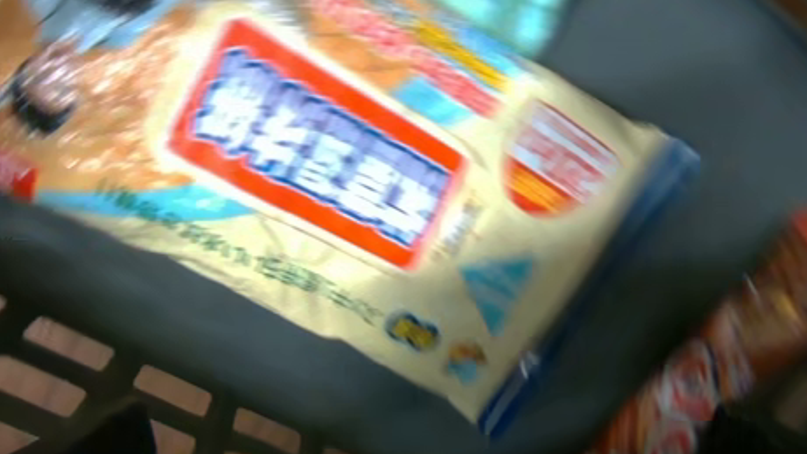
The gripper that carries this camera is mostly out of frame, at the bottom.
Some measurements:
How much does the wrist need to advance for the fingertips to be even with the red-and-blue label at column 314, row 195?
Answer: The fingertips would come level with the red-and-blue label at column 314, row 195 after a forward move of 9.0 centimeters.
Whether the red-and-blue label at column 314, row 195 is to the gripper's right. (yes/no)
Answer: No
